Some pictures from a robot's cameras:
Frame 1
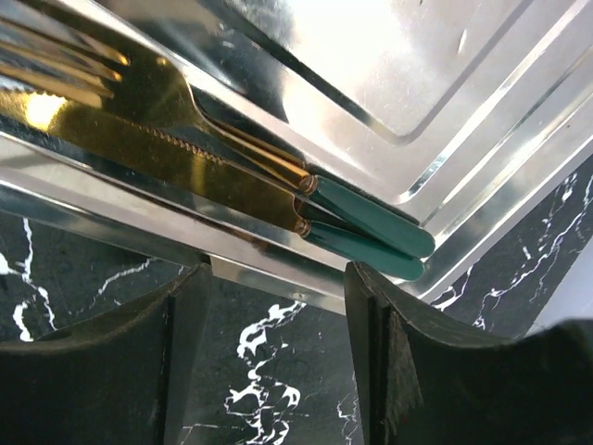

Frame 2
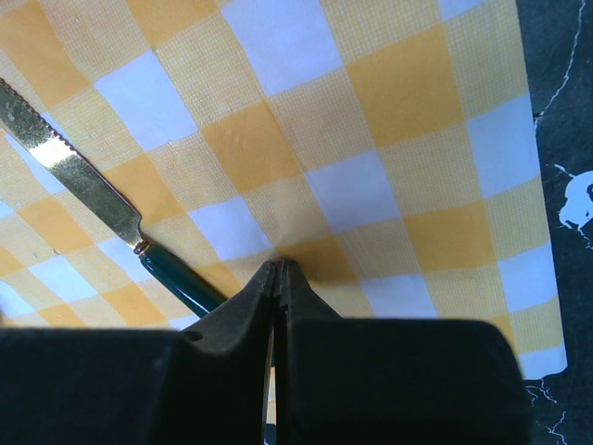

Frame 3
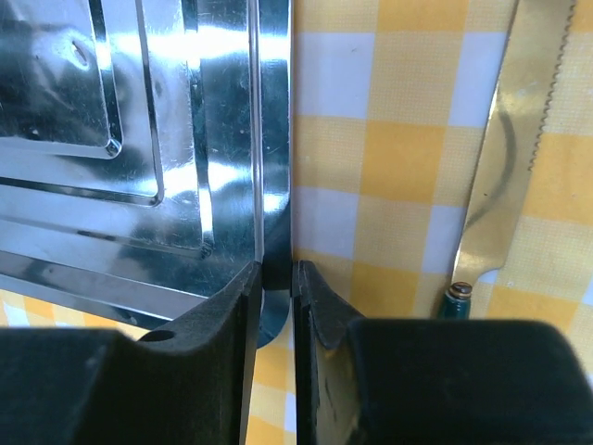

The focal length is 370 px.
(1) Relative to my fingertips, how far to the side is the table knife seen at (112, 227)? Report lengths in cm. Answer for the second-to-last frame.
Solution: That's 6.9 cm to the left.
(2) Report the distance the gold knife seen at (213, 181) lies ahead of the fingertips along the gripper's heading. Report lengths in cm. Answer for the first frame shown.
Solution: Approximately 1.8 cm.
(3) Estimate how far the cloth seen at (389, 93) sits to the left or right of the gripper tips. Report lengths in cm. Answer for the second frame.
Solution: 3.4 cm to the right or so.
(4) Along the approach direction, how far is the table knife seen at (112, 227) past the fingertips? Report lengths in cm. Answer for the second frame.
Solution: 1.6 cm more.
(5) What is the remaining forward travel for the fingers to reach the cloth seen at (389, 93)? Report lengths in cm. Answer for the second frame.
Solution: Looks like 1.1 cm.
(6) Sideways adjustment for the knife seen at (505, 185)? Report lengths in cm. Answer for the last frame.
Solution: That's 7.4 cm to the right.
